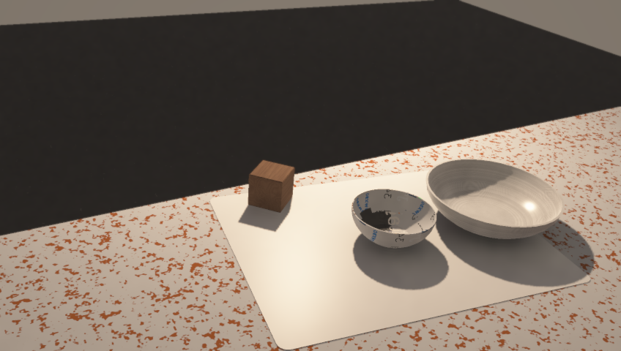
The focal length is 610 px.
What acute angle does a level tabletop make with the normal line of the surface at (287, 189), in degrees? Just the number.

0

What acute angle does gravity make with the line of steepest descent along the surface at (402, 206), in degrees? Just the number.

32

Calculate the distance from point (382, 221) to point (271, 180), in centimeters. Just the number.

15.7

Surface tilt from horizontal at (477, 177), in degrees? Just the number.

48

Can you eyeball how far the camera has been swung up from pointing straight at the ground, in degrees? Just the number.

61

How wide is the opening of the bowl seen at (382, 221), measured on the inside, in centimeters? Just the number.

10.4

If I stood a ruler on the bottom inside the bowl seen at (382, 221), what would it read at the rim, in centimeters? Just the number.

3.8

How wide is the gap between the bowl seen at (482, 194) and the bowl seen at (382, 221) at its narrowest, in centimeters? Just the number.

1.3

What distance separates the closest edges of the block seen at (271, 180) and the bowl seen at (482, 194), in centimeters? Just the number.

17.9

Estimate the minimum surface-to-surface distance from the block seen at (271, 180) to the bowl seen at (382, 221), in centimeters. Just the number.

9.4

